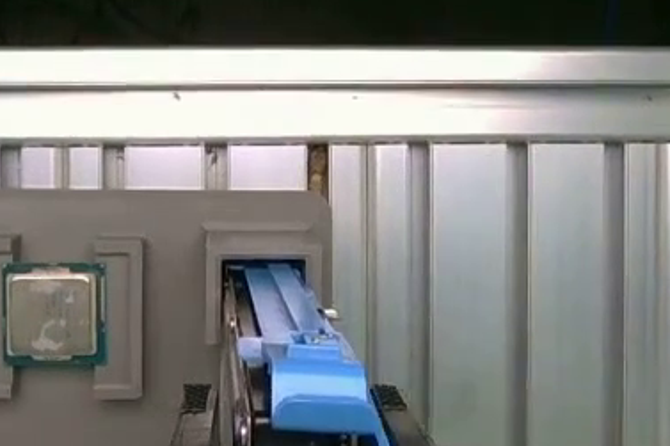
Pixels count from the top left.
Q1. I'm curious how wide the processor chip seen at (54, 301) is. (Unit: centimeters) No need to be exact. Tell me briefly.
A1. Best guess: 4 centimeters.

